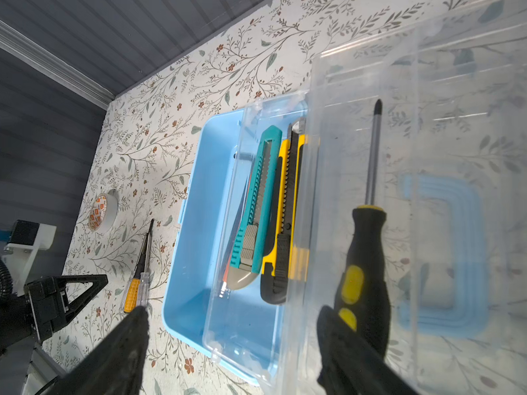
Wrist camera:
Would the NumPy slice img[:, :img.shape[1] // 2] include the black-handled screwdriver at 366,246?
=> No.
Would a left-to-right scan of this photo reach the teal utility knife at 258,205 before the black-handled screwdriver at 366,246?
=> Yes.
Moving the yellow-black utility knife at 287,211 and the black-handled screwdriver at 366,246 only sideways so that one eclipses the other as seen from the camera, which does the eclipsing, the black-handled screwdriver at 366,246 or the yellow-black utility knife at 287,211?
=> The black-handled screwdriver.
